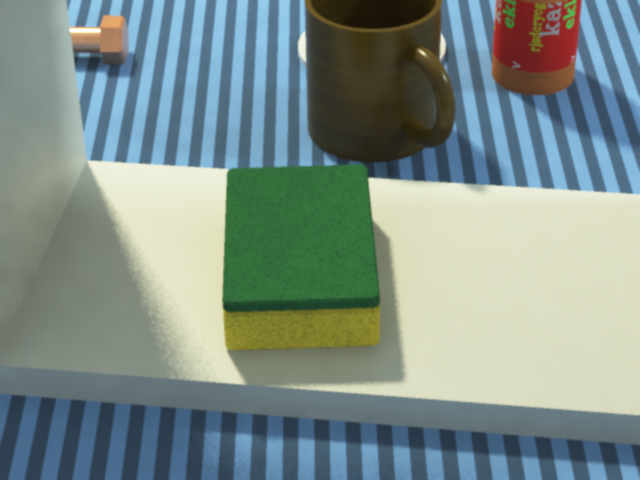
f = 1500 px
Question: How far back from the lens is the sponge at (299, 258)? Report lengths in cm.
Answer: About 67.0 cm

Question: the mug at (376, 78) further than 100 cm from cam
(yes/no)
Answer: No

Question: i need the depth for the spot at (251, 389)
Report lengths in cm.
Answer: About 64.8 cm

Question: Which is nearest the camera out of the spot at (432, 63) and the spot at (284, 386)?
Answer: The spot at (284, 386)

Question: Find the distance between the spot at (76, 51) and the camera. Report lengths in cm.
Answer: About 89.9 cm

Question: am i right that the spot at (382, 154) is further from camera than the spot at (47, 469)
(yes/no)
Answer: Yes

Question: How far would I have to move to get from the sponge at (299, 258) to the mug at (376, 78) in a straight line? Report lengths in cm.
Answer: About 15.0 cm

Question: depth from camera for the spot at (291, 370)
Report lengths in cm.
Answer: About 65.3 cm

